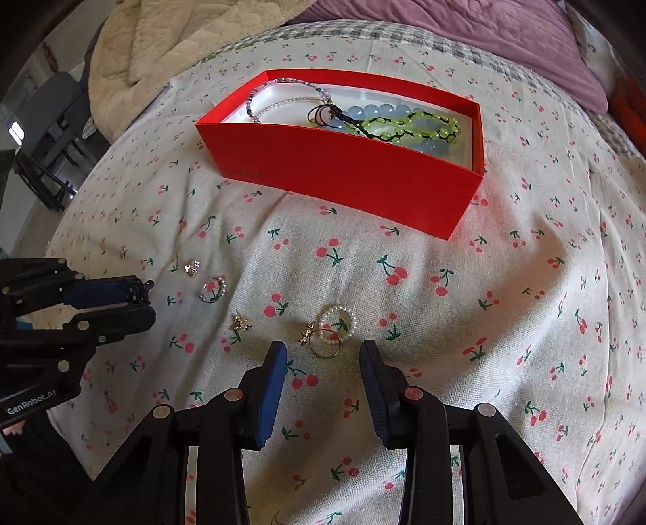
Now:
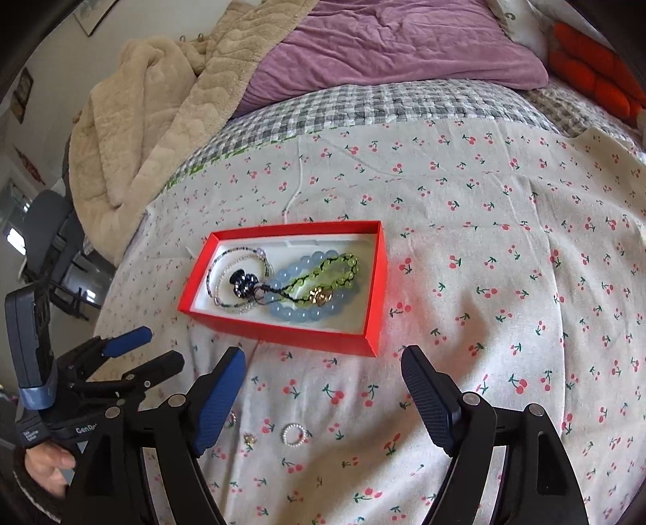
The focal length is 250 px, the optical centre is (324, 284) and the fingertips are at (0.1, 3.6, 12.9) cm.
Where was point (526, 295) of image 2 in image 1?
[587, 241]
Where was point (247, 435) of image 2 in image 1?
[238, 316]
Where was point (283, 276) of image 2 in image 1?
[356, 113]
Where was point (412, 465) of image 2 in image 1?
[495, 384]
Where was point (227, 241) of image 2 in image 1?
[281, 82]
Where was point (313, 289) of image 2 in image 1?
[396, 132]
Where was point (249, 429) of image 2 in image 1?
[244, 307]
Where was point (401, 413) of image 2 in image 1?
[481, 315]
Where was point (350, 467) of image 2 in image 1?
[410, 380]
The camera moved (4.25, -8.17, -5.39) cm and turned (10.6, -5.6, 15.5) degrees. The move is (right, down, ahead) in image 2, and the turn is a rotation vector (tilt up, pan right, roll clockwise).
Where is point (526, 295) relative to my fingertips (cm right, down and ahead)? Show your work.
Same point in image 1: (587, 241)
Lens distortion: too large to triangulate
Estimated depth ≈ 15.5 cm
Right of the camera ≈ 16.6 cm
Down from the camera ≈ 0.9 cm
Offset = (right, down, depth) - fingertips = (16.6, 0.9, 15.5) - (0.1, 3.6, 12.9) = (16.5, -2.7, 2.6) cm
Would closing now pinch that exact spot? no
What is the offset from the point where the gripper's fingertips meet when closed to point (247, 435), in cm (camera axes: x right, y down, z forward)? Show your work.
Same point in image 1: (238, 316)
Lens distortion: too large to triangulate
Estimated depth ≈ 18.5 cm
Right of the camera ≈ -6.9 cm
Down from the camera ≈ 13.5 cm
Offset = (right, down, depth) - fingertips = (-6.9, 13.5, 18.5) - (0.1, 3.6, 12.9) = (-7.0, 9.9, 5.6) cm
Would closing now pinch that exact spot? no
